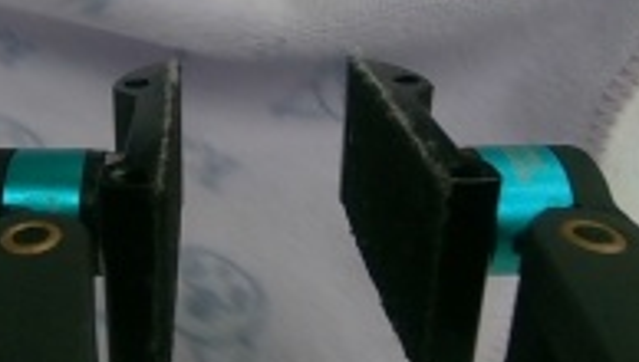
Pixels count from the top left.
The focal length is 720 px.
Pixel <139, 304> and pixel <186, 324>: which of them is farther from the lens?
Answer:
Pixel <186, 324>
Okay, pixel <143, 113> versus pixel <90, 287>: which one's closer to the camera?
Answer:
Pixel <90, 287>
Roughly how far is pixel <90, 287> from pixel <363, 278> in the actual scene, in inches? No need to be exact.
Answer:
Approx. 4in
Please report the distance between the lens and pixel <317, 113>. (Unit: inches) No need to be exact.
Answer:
Approx. 6in
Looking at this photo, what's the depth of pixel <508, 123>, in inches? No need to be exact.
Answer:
Approx. 6in
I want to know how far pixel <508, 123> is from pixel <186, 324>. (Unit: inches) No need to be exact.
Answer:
Approx. 3in
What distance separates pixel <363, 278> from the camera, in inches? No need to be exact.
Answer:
Approx. 6in
